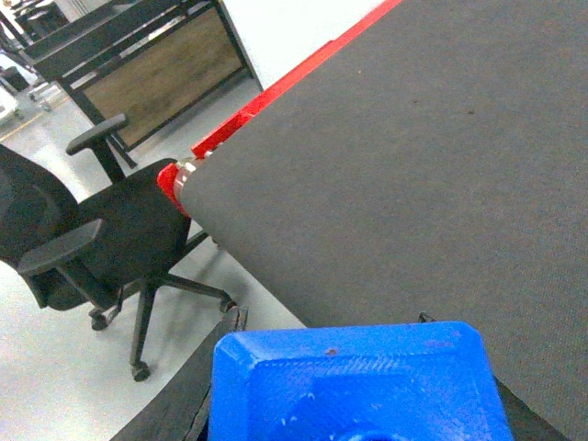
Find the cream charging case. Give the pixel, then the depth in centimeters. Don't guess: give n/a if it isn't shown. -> n/a
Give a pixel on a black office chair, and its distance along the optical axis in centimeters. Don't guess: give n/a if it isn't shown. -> column 101, row 229, 87.4 cm
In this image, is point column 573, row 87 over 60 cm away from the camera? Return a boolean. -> False
